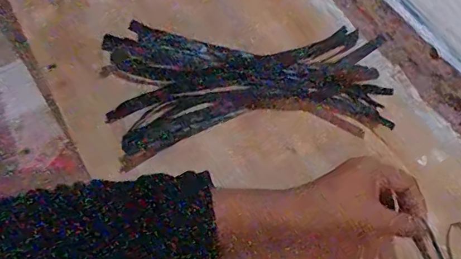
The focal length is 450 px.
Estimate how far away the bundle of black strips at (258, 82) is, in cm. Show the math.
Opposite edges: (104, 76), (384, 37)
Real size ≈ 31.5 cm
Size in pixels = √((384 - 104)² + (76 - 37)²) = 283 px
Depth = focal length · real size / size in pixels = 450 · 31.5 / 283 = 50.1 cm
